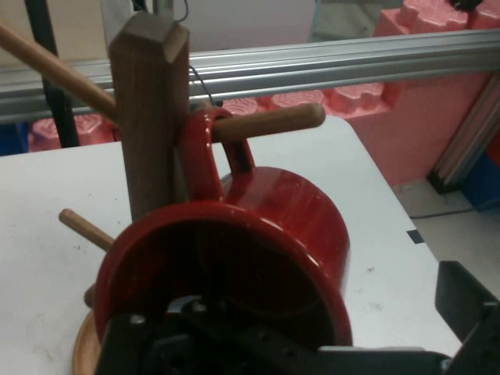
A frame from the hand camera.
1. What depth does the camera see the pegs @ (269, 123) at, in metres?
0.176 m.
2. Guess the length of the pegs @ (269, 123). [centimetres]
4.5 cm.
